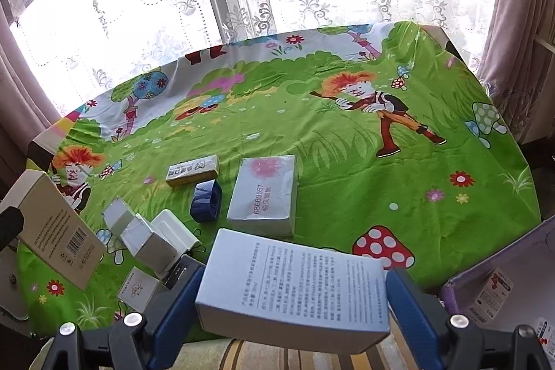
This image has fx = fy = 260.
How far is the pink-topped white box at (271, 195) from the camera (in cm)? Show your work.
Actual size ≈ 7.0 cm
Edges: (232, 192), (296, 197)
Size in pixels = √((296 − 232)² + (197 − 192)²) = 64 px
Distance = focal length × actual size / size in pixels = 260 × 7.0 / 64 = 28.4 cm
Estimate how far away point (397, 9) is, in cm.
58.9
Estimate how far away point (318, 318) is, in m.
0.093
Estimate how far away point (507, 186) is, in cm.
25.8
